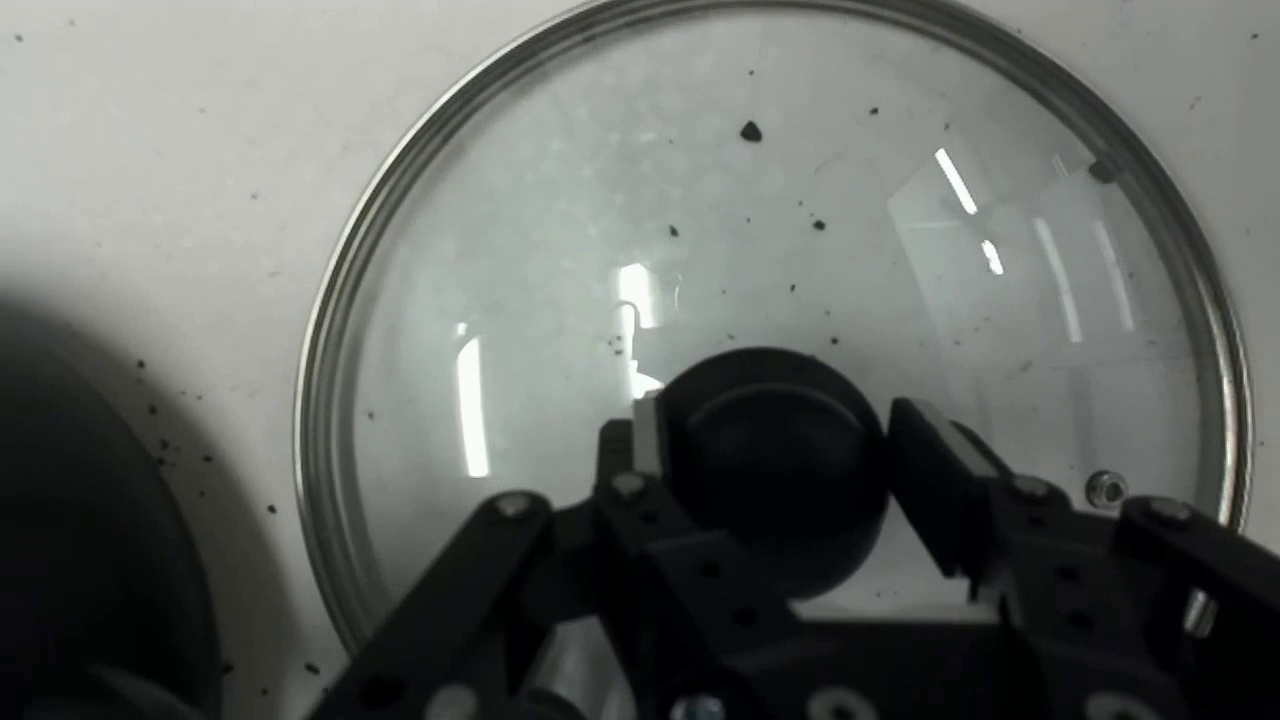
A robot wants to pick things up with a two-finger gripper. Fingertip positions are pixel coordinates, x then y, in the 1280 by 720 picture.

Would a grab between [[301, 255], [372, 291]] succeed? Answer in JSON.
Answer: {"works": true}

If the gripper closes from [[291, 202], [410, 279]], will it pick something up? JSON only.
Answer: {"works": true}

